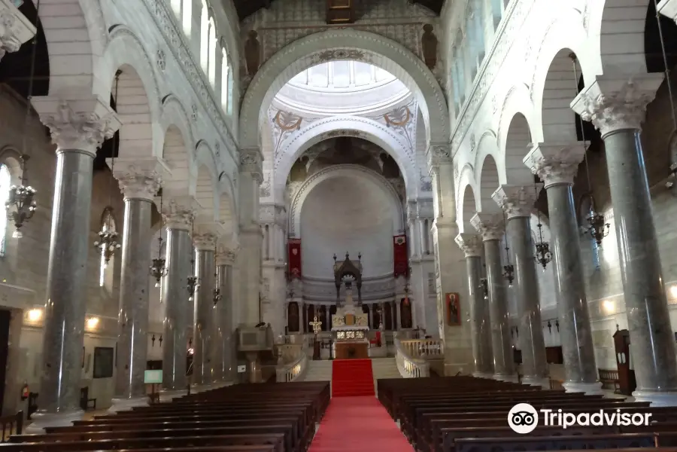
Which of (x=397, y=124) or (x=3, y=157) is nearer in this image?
(x=3, y=157)

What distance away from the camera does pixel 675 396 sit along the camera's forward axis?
8445mm

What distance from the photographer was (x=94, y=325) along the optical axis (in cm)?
1953

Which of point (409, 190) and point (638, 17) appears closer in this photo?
point (638, 17)

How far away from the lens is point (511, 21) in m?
14.5

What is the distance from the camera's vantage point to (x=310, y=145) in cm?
3469

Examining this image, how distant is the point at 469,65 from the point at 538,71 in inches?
280

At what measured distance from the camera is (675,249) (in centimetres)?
1534

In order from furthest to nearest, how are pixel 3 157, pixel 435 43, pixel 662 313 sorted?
pixel 435 43, pixel 3 157, pixel 662 313

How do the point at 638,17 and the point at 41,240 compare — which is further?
the point at 41,240

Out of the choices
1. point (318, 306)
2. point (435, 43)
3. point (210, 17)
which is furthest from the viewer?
point (318, 306)

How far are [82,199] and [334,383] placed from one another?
50.0 ft

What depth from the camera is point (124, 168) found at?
41.1ft

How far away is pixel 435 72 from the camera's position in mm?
23688

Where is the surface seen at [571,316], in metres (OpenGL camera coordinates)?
(5.02, -1.96, -12.13)

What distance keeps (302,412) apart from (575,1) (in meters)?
8.89

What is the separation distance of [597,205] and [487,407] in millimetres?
14460

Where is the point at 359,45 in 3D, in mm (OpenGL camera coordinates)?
(872, 7598, -23719)

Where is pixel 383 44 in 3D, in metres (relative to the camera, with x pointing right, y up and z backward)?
(1.89, 7.63, -23.72)

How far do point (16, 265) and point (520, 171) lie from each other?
46.8ft

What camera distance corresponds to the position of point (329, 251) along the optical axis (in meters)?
42.1

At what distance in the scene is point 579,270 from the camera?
12344 mm

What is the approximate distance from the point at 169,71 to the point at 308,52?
34.7 ft
